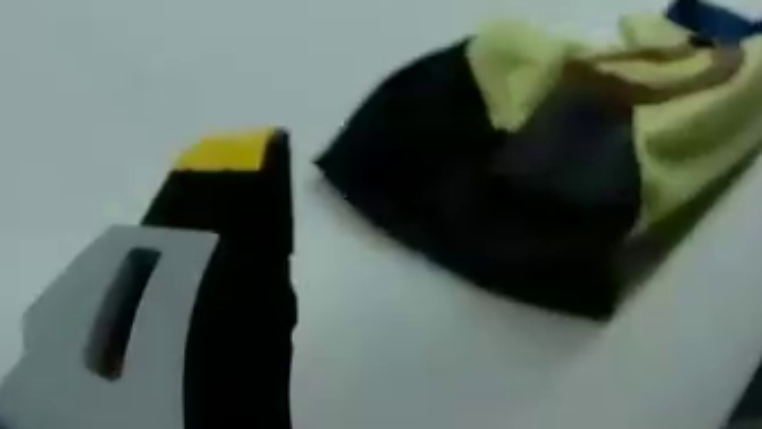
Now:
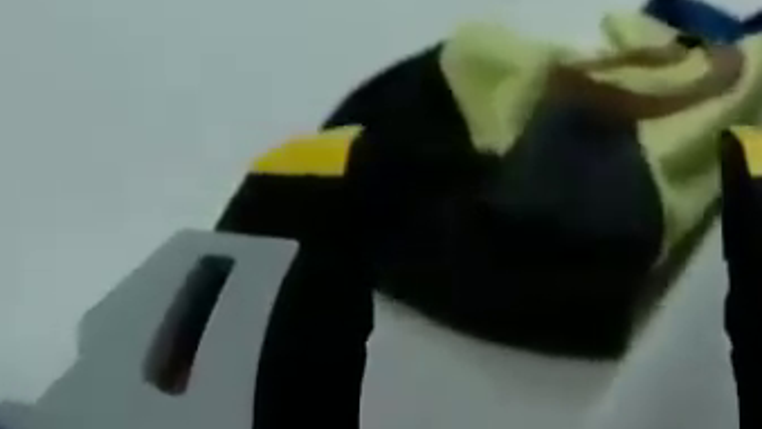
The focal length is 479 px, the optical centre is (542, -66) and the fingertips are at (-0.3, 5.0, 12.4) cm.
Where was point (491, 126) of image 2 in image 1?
[506, 108]
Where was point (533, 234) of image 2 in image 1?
[532, 197]
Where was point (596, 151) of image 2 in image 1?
[593, 131]
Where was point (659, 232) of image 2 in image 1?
[638, 203]
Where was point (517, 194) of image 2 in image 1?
[522, 163]
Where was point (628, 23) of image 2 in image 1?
[643, 24]
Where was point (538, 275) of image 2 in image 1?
[534, 233]
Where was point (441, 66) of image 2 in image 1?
[467, 57]
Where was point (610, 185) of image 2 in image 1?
[601, 160]
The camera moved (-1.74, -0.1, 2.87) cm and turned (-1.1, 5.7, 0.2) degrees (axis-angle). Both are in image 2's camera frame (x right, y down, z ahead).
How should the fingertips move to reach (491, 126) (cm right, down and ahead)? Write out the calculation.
Same point in image 1: (506, 108)
Lens distortion: small
Corrected for the turn = (506, 108) rotated by (1.1, -5.7, -0.2) degrees = (459, 100)
Shift in x = 459 − 491 = -32 px
Pixels from centre = 459 − 542 = -83 px
Depth = (focal length × move right − pixels from centre × move ahead) / shift = (479 × (-1.74) − (-83) × 2.87) / (-32) = (-833.46 − (-238.21)) / (-32) = -595.25 / (-32) = 18.6 cm
Right of the camera ≈ -2.1 cm
Down from the camera ≈ 8.0 cm
From the fingertips = (right, down, depth) − fingertips = (-2.1, 8.0, 18.6) − (-0.3, 5.0, 12.4) = (-1.8, 3.0, 6.2) cm
Between the fingers? no
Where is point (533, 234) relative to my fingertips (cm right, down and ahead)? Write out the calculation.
Same point in image 1: (532, 197)
Lens distortion: noticeable, but triangulation still works here
Corrected for the turn = (532, 197) rotated by (1.1, -5.7, -0.2) degrees = (485, 187)
Shift in x = 485 − 533 = -48 px
Pixels from centre = 485 − 542 = -57 px
Depth = (focal length × move right − pixels from centre × move ahead) / shift = (479 × (-1.74) − (-57) × 2.87) / (-48) = (-833.46 − (-163.59)) / (-48) = -669.87 / (-48) = 14.0 cm
Right of the camera ≈ -0.3 cm
Down from the camera ≈ 10.3 cm
From the fingertips = (right, down, depth) − fingertips = (-0.3, 10.3, 14.0) − (-0.3, 5.0, 12.4) = (0.0, 5.3, 1.6) cm
Between the fingers? no
